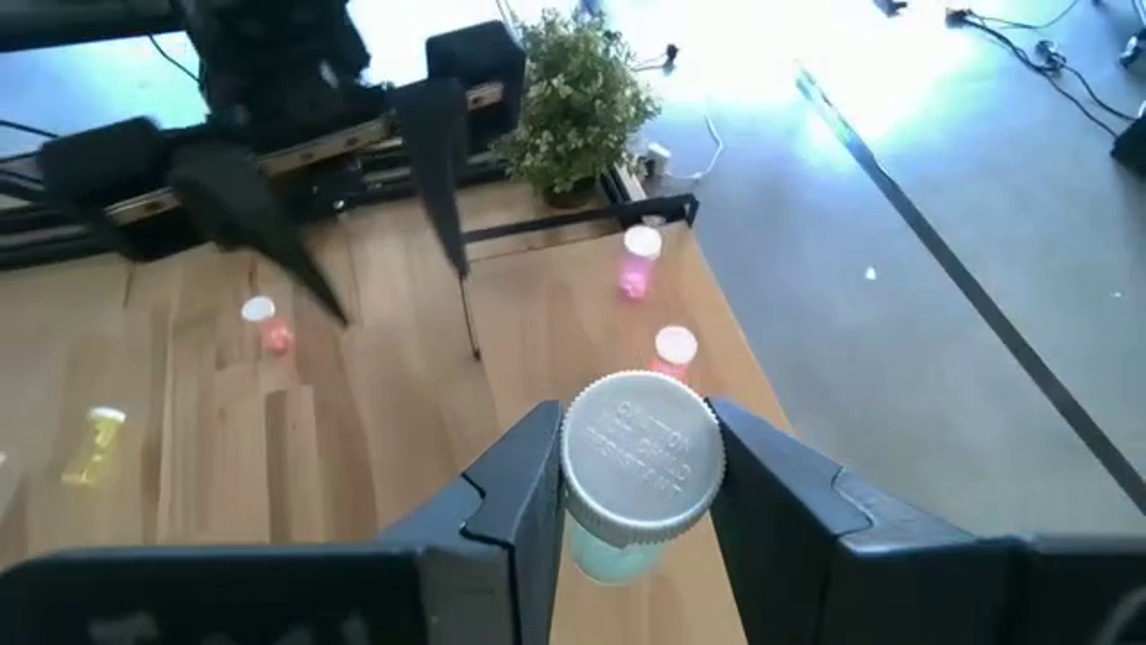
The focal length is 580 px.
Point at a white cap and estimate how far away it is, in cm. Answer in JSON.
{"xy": [641, 445], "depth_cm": 8.9}
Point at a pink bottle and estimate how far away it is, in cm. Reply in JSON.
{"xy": [641, 235], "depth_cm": 41.2}
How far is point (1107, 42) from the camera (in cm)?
254.5
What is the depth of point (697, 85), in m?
2.232
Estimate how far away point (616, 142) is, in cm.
56.5
